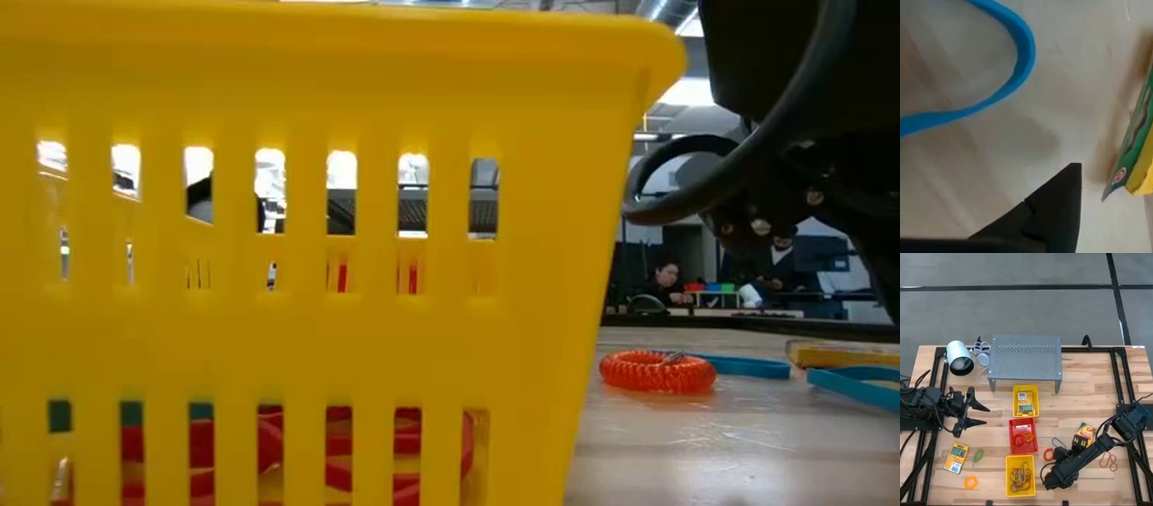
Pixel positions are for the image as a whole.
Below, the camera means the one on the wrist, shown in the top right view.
1. Tell me how far into the scene the point at <1015, 147> sits, measured from the camera. I need it in centimeters.
10.2 cm.
2. The point at <1116, 34> is how far from the camera in centimeters?
9.4 cm.
3. What's the distance to the point at <1139, 115> from the camera position in centimeters?
11.7 cm.
4. Determine the distance from the point at <1084, 5> to the point at <1077, 32>. I need it in centimeters.
0.8 cm.
